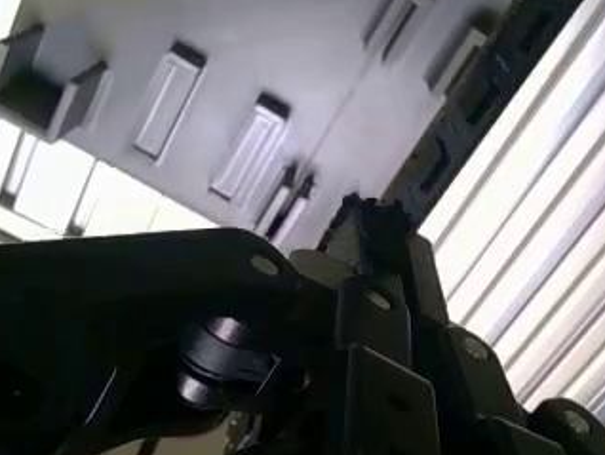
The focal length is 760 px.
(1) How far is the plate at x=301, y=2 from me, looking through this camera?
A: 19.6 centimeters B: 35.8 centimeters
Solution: B: 35.8 centimeters
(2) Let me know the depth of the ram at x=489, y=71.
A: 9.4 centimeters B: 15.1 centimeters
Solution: B: 15.1 centimeters
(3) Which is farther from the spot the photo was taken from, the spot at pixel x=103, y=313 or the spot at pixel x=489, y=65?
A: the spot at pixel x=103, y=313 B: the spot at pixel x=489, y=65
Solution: B: the spot at pixel x=489, y=65
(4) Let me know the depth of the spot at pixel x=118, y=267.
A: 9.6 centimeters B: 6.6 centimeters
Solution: A: 9.6 centimeters
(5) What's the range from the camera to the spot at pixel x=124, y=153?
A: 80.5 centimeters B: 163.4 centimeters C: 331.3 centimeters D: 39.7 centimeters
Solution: D: 39.7 centimeters
